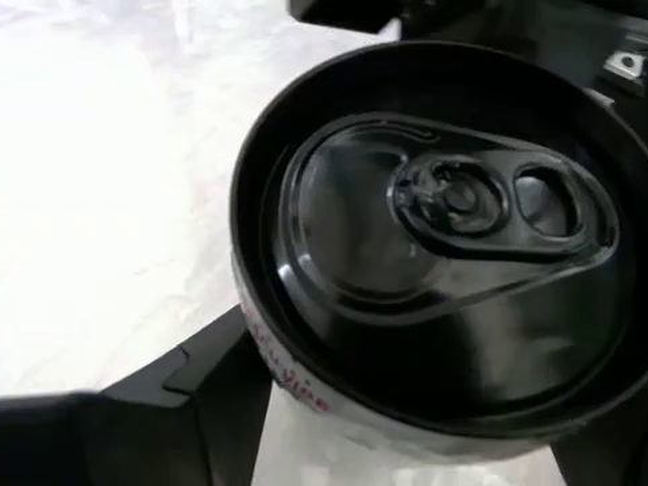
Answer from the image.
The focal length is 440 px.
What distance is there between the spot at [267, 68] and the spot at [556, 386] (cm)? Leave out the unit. 26.9
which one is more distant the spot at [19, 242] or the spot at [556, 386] spot at [19, 242]
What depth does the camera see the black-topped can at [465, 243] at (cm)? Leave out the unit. 6.7
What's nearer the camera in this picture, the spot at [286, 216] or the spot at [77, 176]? spot at [286, 216]
